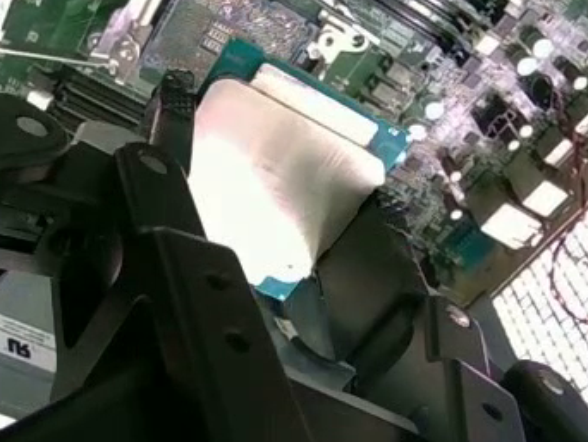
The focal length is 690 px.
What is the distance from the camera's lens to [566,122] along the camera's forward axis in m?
0.312

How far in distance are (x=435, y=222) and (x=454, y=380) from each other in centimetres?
25.5

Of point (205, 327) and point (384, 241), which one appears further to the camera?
point (384, 241)

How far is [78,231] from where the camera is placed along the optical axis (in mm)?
103

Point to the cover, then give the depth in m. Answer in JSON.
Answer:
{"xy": [128, 2], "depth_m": 0.268}

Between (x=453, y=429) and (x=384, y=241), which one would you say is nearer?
(x=453, y=429)

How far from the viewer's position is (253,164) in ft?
0.478

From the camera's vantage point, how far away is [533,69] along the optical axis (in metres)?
0.295

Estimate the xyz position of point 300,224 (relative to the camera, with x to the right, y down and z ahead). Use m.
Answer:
(0.001, 0.001, 0.156)

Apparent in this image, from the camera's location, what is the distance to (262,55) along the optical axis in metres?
0.136

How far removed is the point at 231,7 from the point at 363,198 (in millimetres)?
151

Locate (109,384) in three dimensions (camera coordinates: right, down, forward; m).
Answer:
(-0.020, 0.018, 0.073)

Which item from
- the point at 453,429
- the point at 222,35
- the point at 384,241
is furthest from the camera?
the point at 222,35

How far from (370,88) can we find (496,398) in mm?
218

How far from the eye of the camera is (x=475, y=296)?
1.116ft

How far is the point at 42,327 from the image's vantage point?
23.9 cm

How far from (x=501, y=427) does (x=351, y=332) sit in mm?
50

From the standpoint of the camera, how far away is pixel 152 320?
8.4 cm
